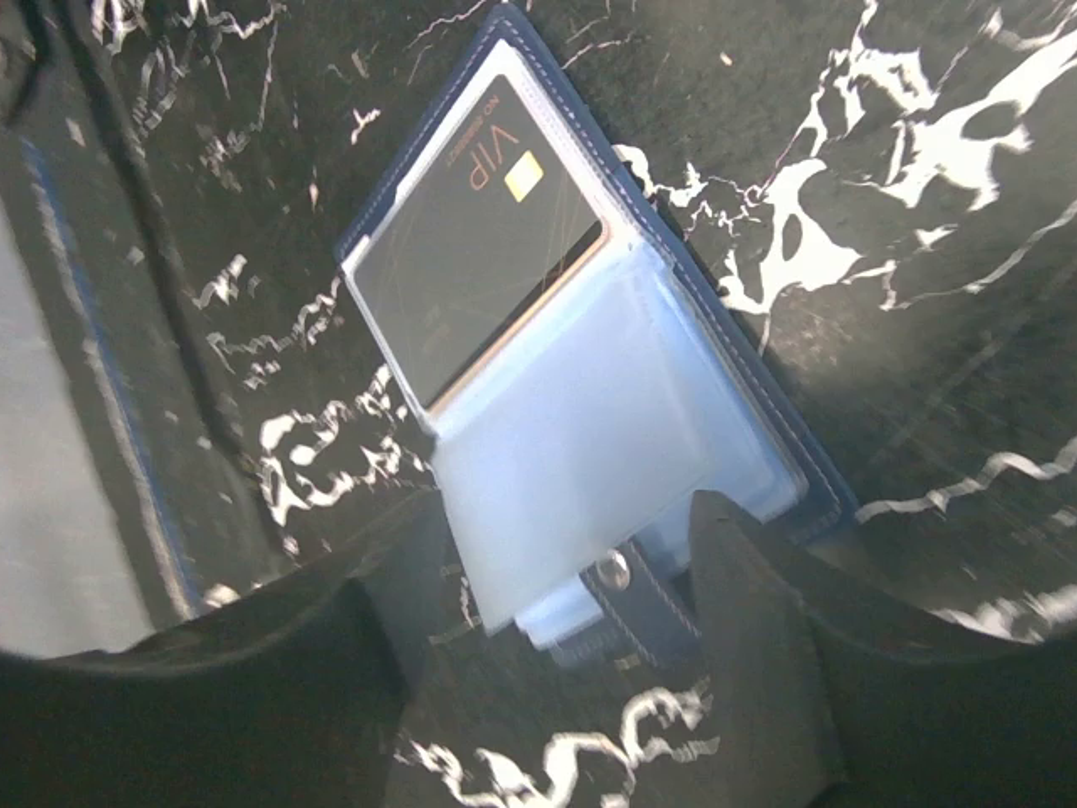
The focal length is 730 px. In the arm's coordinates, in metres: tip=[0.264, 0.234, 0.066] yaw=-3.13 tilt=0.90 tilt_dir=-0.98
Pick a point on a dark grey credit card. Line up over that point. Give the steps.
Dark grey credit card: at (492, 228)
Going straight down, the gripper lands at: (626, 463)
Error right in the picture: about -0.044 m
Error up in the picture: about 0.060 m
Picture right, in the arm's axes = (cos(yaw), sin(yaw)) = (cos(-3.13), sin(-3.13)) = (-1.000, -0.012)
Picture up, in the arm's axes = (-sin(yaw), cos(yaw)) = (0.012, -1.000)
Move = error right * picture right + error up * picture up = -0.044 * (-1.000, -0.012) + 0.060 * (0.012, -1.000) = (0.045, -0.059) m
Target = tip + move = (0.264, 0.234) + (0.045, -0.059) = (0.309, 0.175) m
Length of the move = sqrt(0.045^2 + (-0.059)^2) = 0.074 m
Lined up before moving (within 0.02 m)? 0.074 >= 0.02, so no
